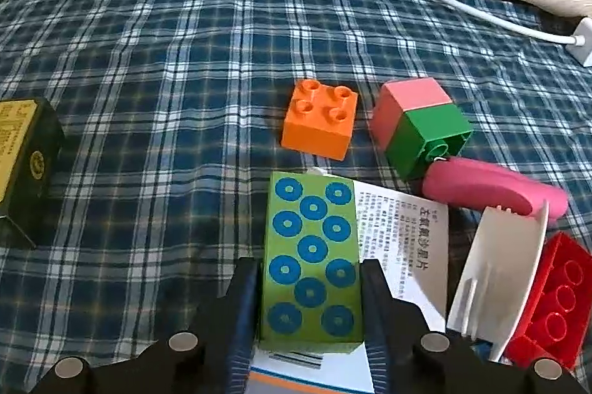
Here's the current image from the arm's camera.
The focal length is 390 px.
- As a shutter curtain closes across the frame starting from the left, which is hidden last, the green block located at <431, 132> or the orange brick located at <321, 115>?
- the green block
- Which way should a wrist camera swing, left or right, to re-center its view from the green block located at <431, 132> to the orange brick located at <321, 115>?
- left
